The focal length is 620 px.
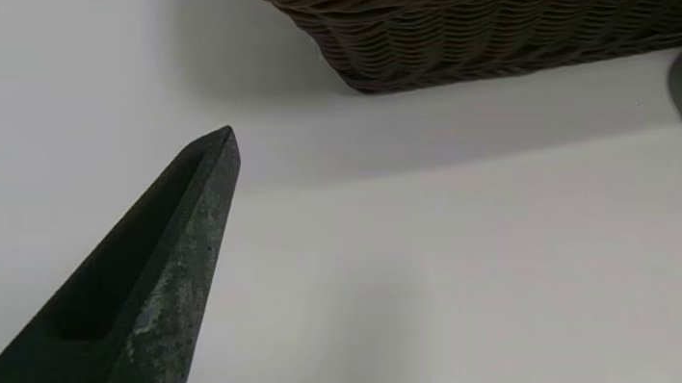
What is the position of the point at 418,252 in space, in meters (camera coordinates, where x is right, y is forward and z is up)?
(0.034, 0.264, -0.026)

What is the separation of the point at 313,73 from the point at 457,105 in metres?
0.08

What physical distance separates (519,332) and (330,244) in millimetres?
87

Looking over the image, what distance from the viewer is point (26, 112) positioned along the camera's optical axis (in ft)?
1.10

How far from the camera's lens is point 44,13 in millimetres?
375

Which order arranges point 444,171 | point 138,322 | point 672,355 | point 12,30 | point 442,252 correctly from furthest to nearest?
point 12,30 > point 444,171 > point 442,252 > point 672,355 > point 138,322

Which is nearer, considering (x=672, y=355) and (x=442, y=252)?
(x=672, y=355)

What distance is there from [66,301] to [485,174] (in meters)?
0.22

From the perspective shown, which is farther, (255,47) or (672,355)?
(255,47)

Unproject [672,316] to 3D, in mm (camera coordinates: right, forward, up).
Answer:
(132, 234, -50)

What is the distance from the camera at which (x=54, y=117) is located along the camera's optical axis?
33.1 cm

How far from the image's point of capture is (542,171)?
0.28 m

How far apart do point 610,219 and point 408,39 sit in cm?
11.7

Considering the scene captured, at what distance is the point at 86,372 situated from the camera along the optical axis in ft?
0.24

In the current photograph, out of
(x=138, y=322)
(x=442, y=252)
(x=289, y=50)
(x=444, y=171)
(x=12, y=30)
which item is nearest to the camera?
(x=138, y=322)

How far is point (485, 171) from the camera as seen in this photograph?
28.1cm

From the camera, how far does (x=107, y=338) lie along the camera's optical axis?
0.08 metres

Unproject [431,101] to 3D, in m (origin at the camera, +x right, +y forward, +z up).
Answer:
(0.046, 0.307, 0.045)

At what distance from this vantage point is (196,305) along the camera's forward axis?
10.1 centimetres

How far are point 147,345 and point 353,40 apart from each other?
196 millimetres

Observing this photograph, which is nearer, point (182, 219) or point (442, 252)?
point (182, 219)

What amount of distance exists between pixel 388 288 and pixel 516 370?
0.06 meters

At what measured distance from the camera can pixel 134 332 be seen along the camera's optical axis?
7.8cm
